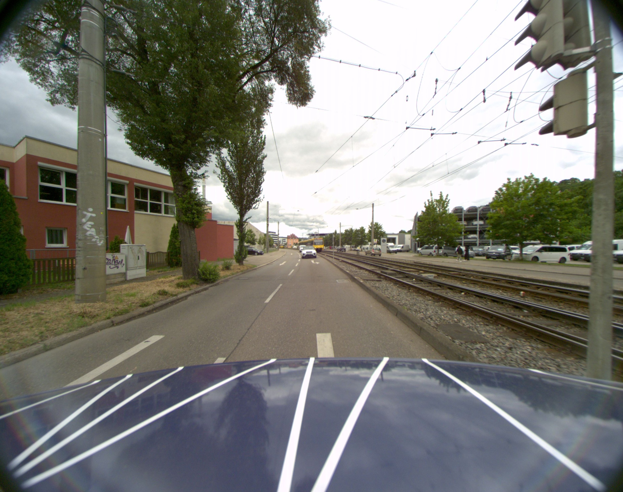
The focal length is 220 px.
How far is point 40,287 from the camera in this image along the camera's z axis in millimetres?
7492

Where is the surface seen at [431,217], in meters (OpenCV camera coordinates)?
(18.88, -4.94, 34.82)

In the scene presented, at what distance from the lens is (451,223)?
105 ft

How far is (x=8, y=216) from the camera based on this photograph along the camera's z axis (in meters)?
6.45

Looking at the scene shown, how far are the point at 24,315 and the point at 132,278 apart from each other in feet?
19.1

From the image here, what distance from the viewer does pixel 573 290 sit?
772cm

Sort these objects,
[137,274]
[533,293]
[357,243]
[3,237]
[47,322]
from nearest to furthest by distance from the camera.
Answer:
[47,322] < [3,237] < [533,293] < [137,274] < [357,243]

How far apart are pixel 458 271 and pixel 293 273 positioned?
33.2 feet

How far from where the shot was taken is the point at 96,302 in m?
5.23

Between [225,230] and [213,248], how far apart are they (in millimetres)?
4678

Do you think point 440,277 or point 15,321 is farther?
point 440,277

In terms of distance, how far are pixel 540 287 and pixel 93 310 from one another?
575 inches

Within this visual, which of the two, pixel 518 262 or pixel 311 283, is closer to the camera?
pixel 311 283

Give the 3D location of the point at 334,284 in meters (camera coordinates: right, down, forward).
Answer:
(1.00, 1.61, 9.78)

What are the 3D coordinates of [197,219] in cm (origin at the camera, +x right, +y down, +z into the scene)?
(-463, -116, 881)

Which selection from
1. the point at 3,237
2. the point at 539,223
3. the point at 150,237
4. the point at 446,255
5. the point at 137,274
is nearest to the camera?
the point at 3,237

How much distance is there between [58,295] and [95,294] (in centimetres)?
404

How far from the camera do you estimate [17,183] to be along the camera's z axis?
11927 mm

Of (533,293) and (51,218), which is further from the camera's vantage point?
(51,218)

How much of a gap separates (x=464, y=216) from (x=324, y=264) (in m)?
39.0

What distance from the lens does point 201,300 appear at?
288 inches

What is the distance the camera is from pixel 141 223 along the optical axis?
50.3 feet

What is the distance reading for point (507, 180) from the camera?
22.1 meters
